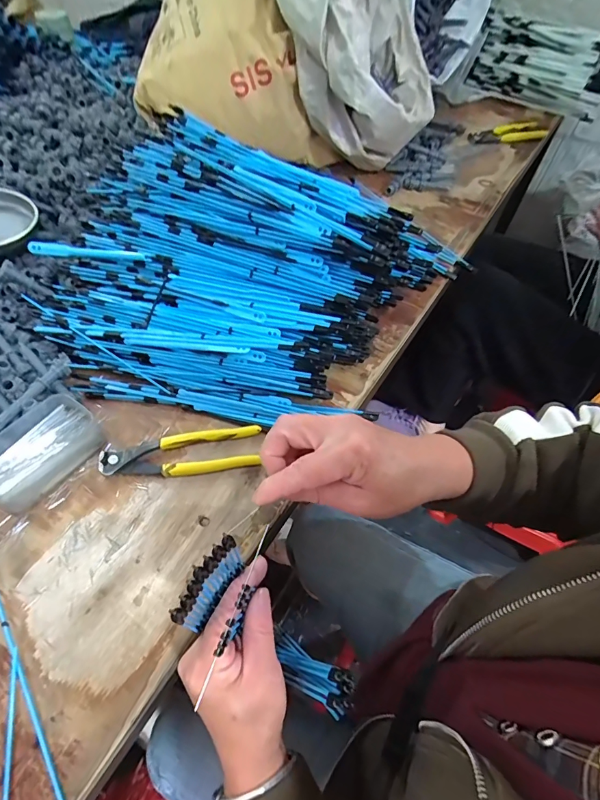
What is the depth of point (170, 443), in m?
0.397
